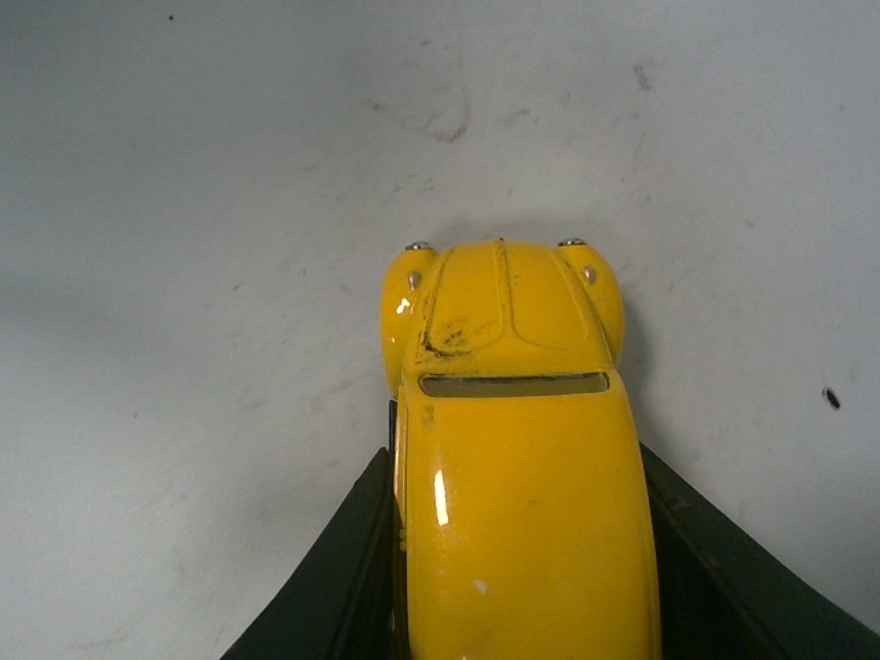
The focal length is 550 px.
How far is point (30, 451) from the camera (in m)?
0.114
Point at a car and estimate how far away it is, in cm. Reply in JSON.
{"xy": [527, 560], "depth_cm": 7.3}
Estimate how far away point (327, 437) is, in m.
0.115
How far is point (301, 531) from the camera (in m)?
0.108
